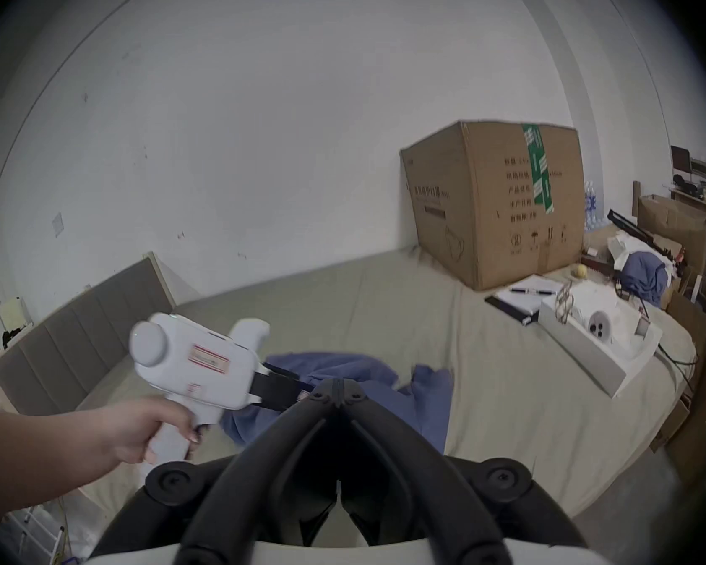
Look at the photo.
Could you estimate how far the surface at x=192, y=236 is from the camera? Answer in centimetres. 110.6 centimetres.
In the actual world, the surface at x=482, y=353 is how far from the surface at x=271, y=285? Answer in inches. 38.3 inches.
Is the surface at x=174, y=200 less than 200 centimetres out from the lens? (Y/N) Y.
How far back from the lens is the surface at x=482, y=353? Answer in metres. 0.444 metres.
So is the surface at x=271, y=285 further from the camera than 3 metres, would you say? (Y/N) N.
